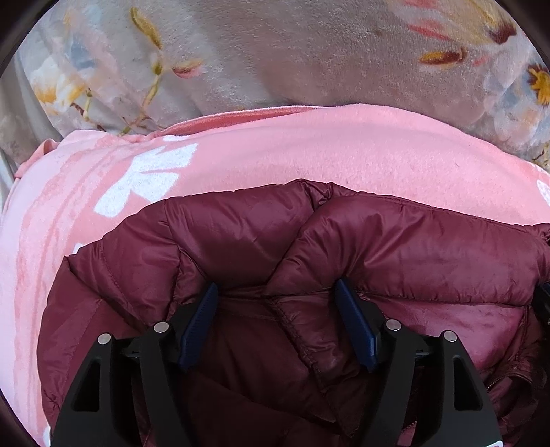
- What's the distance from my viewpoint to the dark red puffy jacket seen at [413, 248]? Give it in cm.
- 8.7 cm
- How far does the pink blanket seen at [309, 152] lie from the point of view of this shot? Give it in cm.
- 15.2 cm
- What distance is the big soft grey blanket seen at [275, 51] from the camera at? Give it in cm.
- 14.2 cm
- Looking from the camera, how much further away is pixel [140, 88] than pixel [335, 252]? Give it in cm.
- 8.5 cm
